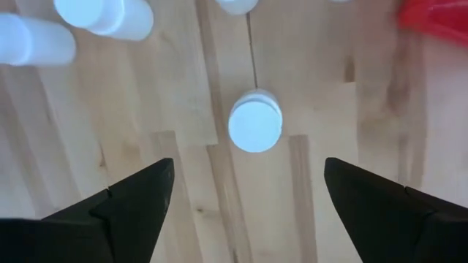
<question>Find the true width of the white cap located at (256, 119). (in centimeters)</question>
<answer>~3.5cm</answer>
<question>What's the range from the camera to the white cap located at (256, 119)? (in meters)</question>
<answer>~0.158m</answer>
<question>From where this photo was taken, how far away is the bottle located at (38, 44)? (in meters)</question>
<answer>~0.196m</answer>
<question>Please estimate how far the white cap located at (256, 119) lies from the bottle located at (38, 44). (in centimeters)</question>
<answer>~19.2cm</answer>
